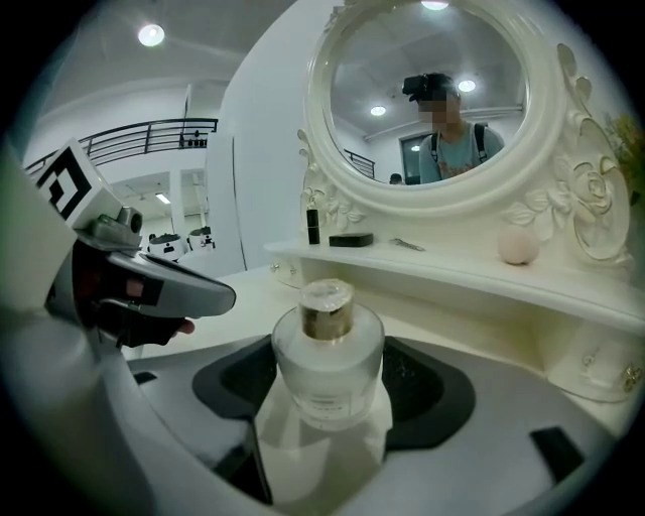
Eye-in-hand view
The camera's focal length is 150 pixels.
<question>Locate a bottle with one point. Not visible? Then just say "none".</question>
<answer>x=328, y=348</answer>
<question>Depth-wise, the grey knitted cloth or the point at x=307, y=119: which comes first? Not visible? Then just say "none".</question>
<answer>none</answer>
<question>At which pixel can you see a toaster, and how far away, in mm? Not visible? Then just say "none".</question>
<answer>none</answer>
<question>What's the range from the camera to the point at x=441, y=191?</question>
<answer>169 mm</answer>
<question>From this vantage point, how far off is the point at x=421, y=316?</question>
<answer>187 mm</answer>
